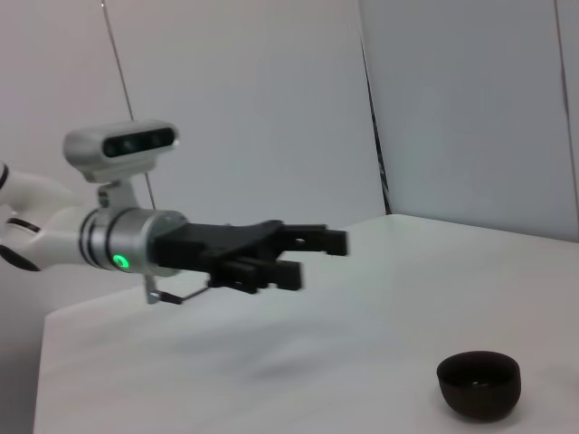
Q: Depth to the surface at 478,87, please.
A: 73.3cm
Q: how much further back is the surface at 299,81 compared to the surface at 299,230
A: 42.0cm
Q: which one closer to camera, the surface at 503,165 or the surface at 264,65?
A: the surface at 503,165
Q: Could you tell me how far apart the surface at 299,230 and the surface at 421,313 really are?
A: 16.3cm
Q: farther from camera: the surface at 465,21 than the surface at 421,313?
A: yep
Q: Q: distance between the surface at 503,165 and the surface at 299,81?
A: 35.2cm
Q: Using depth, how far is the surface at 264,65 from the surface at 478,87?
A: 33.0cm
